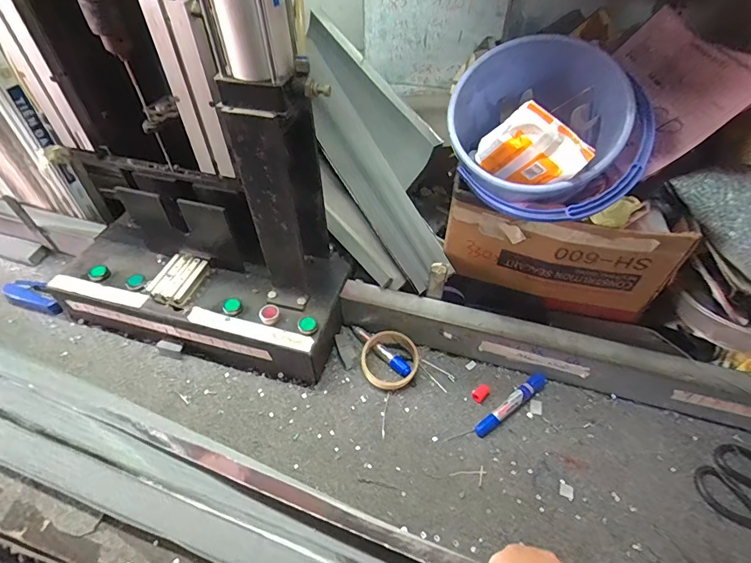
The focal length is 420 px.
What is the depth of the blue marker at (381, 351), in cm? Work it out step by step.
Opposite edges: (351, 326), (410, 373)
Actual size across the view ≈ 12.0 cm
Size in pixels = √((410 - 351)² + (373 - 326)²) = 75 px
Distance from the camera = focal length × actual size / size in pixels = 420 × 12.0 / 75 = 67.2 cm
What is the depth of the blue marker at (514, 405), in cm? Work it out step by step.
Opposite edges: (475, 434), (544, 375)
Actual size across the view ≈ 13.4 cm
Size in pixels = √((544 - 475)² + (434 - 375)²) = 91 px
Distance from the camera = focal length × actual size / size in pixels = 420 × 13.4 / 91 = 61.8 cm
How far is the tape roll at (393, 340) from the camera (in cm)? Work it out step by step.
Opposite edges: (390, 330), (390, 391)
Actual size across the view ≈ 9.4 cm
Size in pixels = 391 - 330 = 61 px
Distance from the camera = focal length × actual size / size in pixels = 420 × 9.4 / 61 = 64.7 cm
